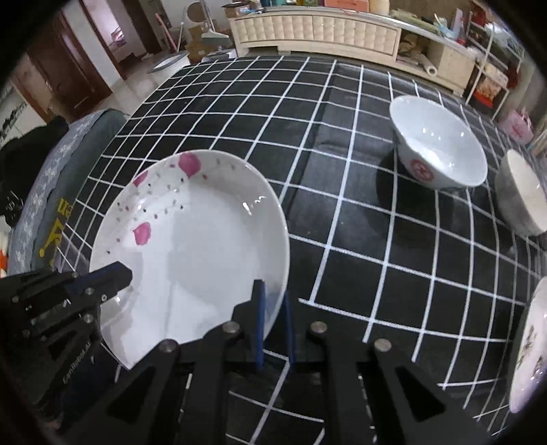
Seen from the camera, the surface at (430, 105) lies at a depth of 6 in.
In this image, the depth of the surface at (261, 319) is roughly 3 in.
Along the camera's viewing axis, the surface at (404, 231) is 6 in out.
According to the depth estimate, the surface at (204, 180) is 7 in from the camera.
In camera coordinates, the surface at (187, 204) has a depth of 7 in.
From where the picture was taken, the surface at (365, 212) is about 7 in away.
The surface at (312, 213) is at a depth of 7 in.
